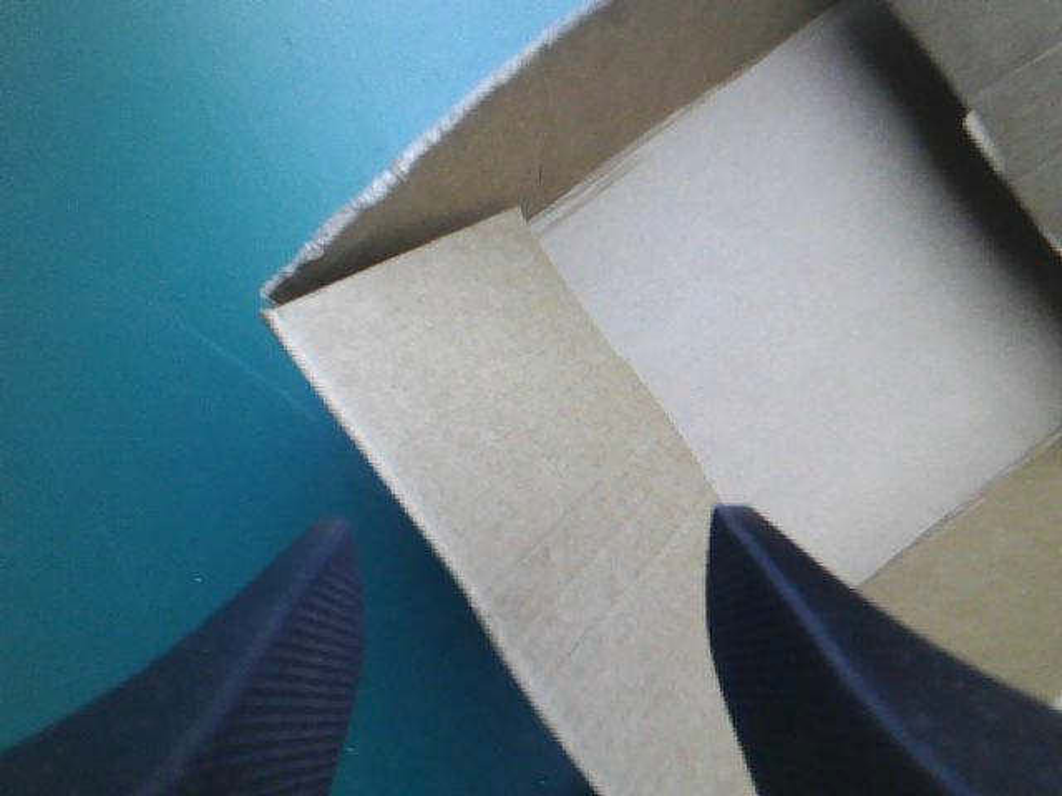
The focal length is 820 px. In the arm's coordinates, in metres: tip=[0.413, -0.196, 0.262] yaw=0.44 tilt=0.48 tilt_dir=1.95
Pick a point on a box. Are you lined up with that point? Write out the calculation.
Box: at (706, 261)
Spot straight below the gripper: (517, 503)
Gap right in the picture ≈ 0.070 m
Gap up in the picture ≈ 0.084 m
Picture right, in the arm's axes = (cos(yaw), sin(yaw)) = (cos(0.44), sin(0.44)) = (0.905, 0.426)
Picture up, in the arm's axes = (-sin(yaw), cos(yaw)) = (-0.426, 0.905)
Move = gap right × picture right + gap up × picture up = 0.070 × (0.905, 0.426) + 0.084 × (-0.426, 0.905) = (0.028, 0.106) m
Goal = tip + move = (0.413, -0.196) + (0.028, 0.106) = (0.441, -0.090) m
Distance to move = √(0.028² + 0.106²) = 0.110 m
Lined up (within 0.02 m)? 0.110 ≥ 0.02, so no
